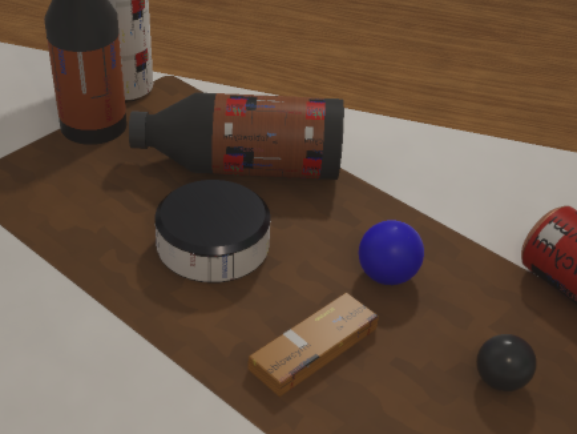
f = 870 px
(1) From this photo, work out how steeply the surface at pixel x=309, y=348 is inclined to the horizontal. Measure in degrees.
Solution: 0
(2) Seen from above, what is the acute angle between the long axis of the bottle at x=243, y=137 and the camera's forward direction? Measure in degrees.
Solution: 88
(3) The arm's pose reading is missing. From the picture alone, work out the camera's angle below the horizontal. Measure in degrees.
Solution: 40
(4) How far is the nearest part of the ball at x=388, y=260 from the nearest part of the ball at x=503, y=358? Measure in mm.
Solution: 75
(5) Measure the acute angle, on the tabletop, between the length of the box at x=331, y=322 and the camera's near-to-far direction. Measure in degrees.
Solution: 44
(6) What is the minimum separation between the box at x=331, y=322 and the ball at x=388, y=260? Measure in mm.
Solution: 24
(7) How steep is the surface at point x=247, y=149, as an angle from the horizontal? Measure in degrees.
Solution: 76
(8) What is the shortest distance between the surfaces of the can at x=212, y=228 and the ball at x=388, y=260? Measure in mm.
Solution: 66
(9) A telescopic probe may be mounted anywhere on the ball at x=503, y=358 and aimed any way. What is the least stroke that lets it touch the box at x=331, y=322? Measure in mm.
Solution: 70
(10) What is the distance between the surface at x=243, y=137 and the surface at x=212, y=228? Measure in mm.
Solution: 96
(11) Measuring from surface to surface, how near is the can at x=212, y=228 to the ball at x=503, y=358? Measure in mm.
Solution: 169
